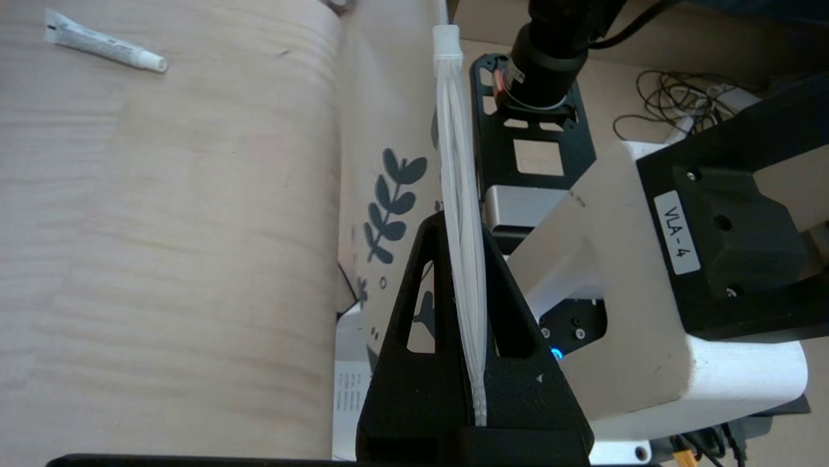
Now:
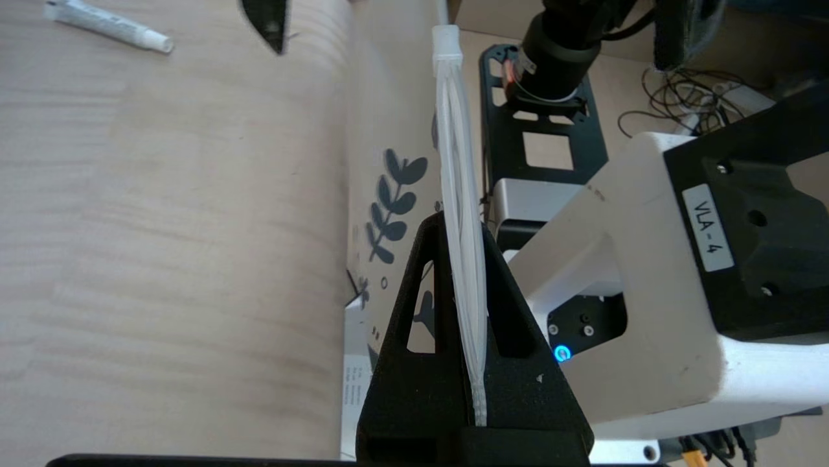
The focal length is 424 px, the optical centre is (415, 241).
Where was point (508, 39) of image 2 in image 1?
[501, 46]
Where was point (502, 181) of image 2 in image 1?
[494, 188]
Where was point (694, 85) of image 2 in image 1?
[688, 89]
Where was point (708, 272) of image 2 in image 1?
[677, 275]
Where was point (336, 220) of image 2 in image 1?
[326, 230]
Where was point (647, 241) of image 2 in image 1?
[623, 246]
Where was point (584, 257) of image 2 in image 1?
[568, 262]
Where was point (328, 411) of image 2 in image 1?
[318, 414]
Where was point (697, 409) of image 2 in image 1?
[670, 407]
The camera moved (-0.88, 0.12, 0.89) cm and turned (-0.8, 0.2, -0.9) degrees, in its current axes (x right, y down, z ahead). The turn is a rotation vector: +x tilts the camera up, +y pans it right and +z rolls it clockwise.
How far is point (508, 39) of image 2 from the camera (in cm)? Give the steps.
In image 1: (501, 46)
Lens distortion: small
Corrected for the turn = (501, 46) rotated by (0.8, -0.2, 0.9) degrees = (503, 40)
Disparity in x = 503 - 508 = -5 px, too small to triangulate
Depth by eye ~ 146.9 cm
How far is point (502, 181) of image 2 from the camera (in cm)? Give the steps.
In image 1: (494, 188)
Lens distortion: small
Corrected for the turn = (494, 188) rotated by (0.8, -0.2, 0.9) degrees = (493, 183)
Disparity in x = 493 - 502 = -9 px, too small to triangulate
Depth by eye ~ 46.0 cm
